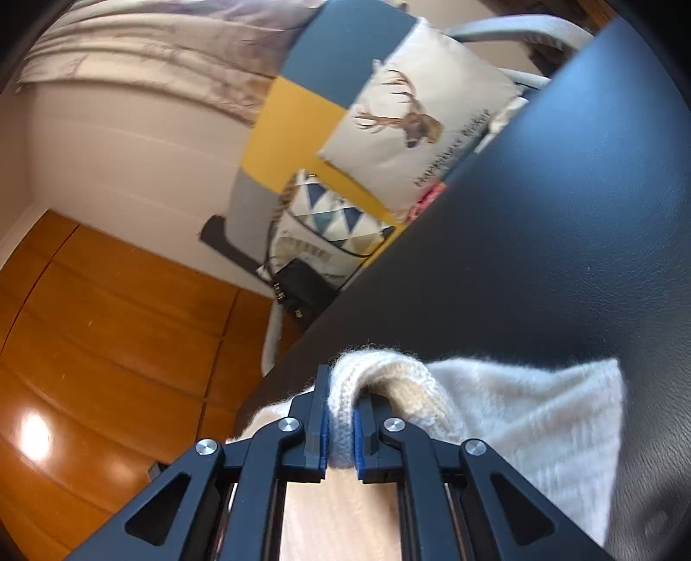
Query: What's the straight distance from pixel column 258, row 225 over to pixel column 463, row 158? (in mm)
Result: 793 millimetres.
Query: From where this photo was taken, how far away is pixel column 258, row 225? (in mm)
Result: 1003 millimetres.
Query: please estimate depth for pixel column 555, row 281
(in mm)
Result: 119 millimetres.
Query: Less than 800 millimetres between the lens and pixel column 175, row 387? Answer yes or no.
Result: No.
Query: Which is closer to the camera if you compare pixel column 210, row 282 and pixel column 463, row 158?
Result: Pixel column 463, row 158.
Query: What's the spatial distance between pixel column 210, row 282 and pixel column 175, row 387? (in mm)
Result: 729 millimetres.
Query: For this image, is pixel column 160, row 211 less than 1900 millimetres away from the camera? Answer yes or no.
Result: Yes.
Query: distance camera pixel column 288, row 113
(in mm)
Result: 662 millimetres.
